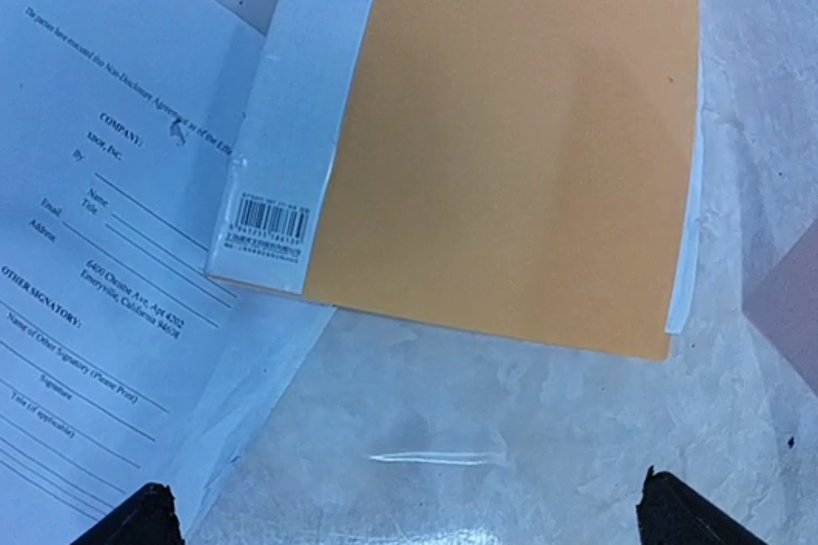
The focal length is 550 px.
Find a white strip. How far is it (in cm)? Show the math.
Position in the image: (315, 91)
Endpoints: (258, 65), (348, 88)
Apparent size = sqrt((348 - 258)**2 + (88 - 65)**2) = 93 px
Real size ~ 3.5 cm
Depth = focal length * real size / apparent size = 550 * 3.5 / 93 = 20.7 cm
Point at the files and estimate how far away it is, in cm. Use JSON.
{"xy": [43, 260], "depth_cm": 17.3}
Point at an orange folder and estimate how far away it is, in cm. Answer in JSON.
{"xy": [521, 108], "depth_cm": 23.2}
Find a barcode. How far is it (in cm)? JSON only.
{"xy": [267, 222], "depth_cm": 18.7}
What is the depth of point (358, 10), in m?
0.201
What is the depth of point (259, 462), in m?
0.201
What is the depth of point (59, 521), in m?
0.167
